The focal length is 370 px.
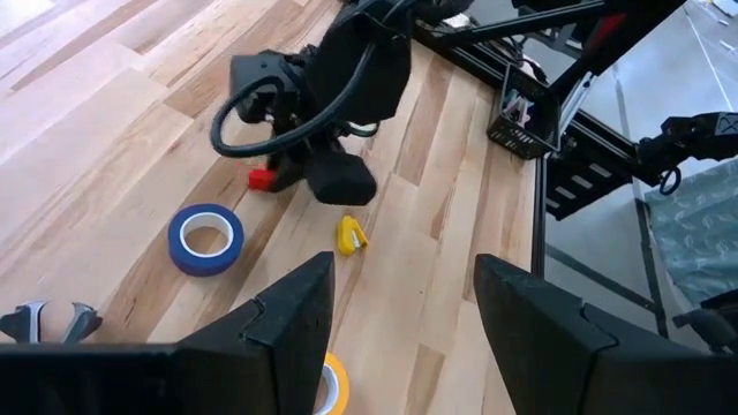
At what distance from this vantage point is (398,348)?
1.223 ft

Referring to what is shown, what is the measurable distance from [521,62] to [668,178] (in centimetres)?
37.0

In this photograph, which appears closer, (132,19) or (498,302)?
(498,302)

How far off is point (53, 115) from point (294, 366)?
0.41 m

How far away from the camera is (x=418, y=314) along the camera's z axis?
40.0 cm

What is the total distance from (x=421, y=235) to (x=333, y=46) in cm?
27.1

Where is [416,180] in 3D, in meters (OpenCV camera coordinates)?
(0.060, -0.040, 0.495)

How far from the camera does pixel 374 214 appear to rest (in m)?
0.44

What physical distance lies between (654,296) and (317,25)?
2.33 m

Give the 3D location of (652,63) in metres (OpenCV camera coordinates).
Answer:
(2.727, -1.423, 3.587)

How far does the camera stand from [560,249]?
6.278 ft

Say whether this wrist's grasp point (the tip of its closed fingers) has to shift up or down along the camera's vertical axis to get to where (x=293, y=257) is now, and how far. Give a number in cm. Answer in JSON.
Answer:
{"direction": "down", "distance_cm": 2.8}

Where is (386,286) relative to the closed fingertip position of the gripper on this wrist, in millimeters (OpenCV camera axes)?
(6, 63, 292)

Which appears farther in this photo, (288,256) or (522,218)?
(522,218)

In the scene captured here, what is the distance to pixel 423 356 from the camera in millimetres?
379

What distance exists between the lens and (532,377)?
0.08 meters

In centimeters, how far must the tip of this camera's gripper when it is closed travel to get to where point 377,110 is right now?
16.7

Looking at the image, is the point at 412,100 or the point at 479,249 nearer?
the point at 479,249

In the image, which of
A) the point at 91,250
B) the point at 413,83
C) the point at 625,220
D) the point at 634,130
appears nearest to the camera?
the point at 91,250

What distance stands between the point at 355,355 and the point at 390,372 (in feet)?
0.13

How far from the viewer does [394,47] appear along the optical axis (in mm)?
227

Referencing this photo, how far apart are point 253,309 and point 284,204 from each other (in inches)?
13.34

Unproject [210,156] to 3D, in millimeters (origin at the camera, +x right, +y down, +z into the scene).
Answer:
(-170, -57, 392)

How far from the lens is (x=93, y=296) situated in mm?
292

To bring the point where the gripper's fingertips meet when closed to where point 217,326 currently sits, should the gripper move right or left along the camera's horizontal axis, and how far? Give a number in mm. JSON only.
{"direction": "left", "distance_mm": 36}

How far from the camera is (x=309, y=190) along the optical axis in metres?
0.42

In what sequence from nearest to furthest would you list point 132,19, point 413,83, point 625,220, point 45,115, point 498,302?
point 498,302, point 45,115, point 132,19, point 413,83, point 625,220
